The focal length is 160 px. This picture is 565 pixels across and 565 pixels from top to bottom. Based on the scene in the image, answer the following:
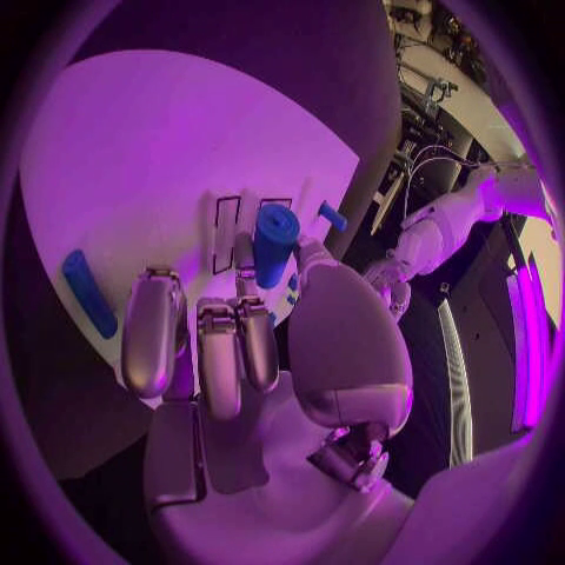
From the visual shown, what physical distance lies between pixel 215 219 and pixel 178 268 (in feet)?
0.147

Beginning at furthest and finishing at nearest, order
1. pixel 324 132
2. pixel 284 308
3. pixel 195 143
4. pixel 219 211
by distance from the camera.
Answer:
pixel 284 308 → pixel 324 132 → pixel 219 211 → pixel 195 143

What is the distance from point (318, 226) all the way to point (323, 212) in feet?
0.151

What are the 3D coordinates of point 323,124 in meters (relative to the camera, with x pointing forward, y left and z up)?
(0.131, -0.047, 0.135)

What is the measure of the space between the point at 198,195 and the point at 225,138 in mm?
35

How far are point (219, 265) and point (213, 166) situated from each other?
0.065m

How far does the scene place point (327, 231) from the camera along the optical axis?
12.54 inches

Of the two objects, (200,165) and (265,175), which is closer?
(200,165)

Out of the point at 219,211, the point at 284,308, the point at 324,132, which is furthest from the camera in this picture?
the point at 284,308

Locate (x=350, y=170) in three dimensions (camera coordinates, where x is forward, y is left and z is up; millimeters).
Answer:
(233, -126, 158)

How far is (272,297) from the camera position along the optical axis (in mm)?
279

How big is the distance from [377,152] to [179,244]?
0.438m

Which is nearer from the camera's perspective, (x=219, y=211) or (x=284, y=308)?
(x=219, y=211)

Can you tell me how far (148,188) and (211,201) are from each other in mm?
45

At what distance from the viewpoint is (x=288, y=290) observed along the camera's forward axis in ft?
1.054

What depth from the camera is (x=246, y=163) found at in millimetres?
103

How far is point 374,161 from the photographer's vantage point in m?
0.316

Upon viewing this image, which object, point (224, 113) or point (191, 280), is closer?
point (224, 113)

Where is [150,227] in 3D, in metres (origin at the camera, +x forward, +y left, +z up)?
(0.076, 0.080, 0.027)

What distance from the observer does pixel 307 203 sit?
19.3 cm

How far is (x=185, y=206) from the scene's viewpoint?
0.088 m

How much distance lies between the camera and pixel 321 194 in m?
0.207

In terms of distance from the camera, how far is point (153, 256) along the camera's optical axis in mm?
87
